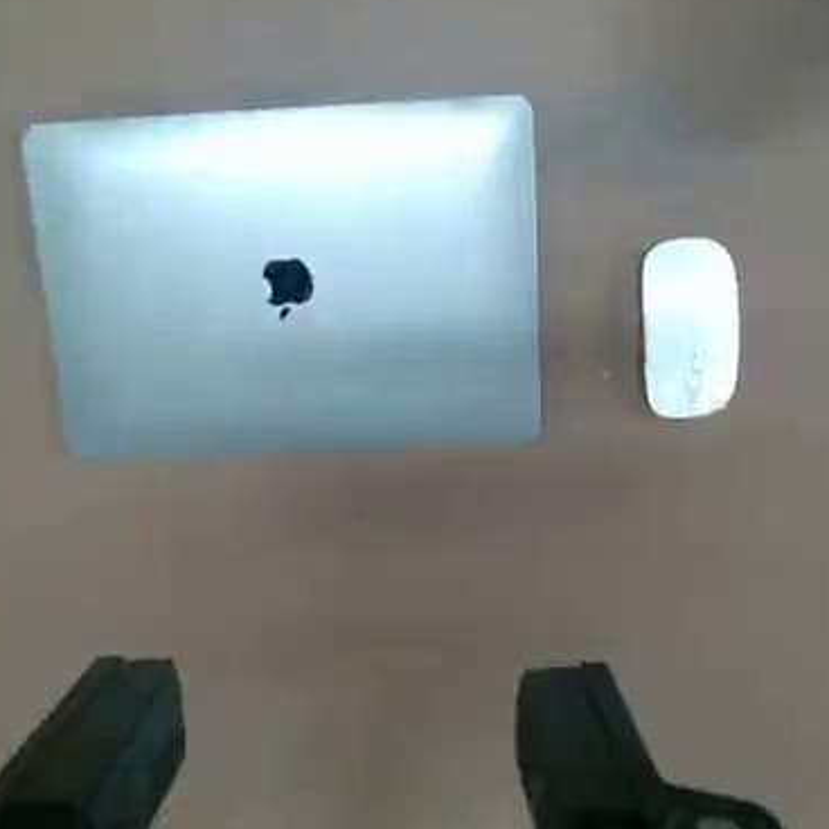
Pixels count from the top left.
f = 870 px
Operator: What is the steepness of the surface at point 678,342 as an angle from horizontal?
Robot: 1 deg.
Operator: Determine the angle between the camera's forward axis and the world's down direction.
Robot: 14 deg.
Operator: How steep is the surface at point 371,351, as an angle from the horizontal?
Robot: 1 deg.
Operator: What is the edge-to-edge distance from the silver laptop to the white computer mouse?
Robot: 6.2 centimetres.
